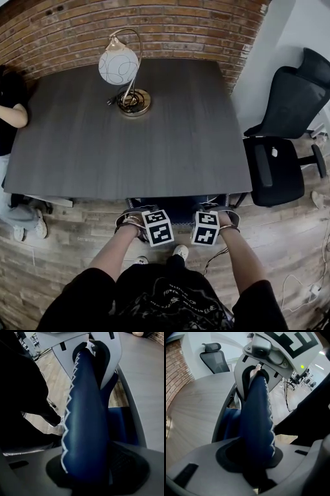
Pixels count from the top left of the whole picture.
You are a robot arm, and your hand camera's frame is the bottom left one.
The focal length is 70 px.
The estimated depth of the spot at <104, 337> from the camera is 62 millimetres.
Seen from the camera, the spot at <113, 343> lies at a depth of 66 millimetres.
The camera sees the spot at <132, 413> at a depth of 126 millimetres.
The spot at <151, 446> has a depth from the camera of 81 millimetres.
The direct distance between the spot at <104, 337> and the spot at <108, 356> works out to 28 millimetres.
